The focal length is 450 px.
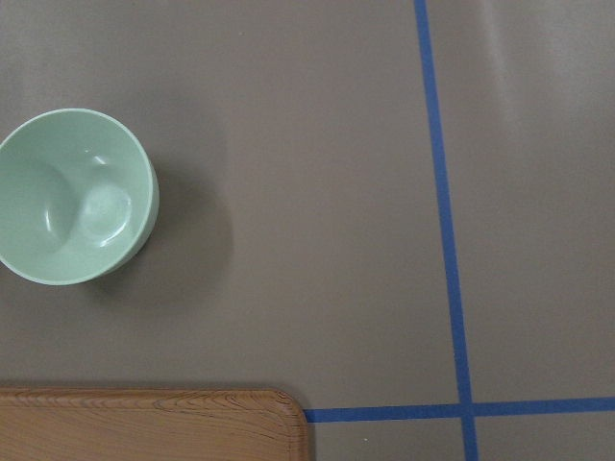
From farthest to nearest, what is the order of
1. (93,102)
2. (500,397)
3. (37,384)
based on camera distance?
(93,102)
(37,384)
(500,397)

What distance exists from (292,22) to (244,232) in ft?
0.64

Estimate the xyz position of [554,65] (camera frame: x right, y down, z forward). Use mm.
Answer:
(209, -142, 377)

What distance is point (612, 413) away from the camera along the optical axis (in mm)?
333

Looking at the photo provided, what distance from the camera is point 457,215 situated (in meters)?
0.36

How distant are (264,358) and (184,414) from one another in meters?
0.07

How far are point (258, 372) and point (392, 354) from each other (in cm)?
10.7

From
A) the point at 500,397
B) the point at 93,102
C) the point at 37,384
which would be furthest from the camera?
the point at 93,102

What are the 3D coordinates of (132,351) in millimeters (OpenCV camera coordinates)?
(-143, 97, 363)

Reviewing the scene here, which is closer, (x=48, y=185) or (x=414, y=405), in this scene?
(x=414, y=405)

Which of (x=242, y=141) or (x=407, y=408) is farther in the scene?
(x=242, y=141)

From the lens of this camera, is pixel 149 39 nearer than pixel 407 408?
No

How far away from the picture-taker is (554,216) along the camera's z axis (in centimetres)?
35.8

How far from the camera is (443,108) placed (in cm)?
37.8

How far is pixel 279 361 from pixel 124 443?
0.13m

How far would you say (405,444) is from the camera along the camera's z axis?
1.115ft

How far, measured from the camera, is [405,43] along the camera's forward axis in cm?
38.9

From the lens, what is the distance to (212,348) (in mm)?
360

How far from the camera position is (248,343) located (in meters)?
0.36

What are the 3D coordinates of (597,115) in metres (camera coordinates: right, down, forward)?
(0.239, -0.097, 0.368)

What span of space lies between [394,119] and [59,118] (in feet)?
0.88

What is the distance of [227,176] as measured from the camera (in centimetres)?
38.2

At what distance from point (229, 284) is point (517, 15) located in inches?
13.31
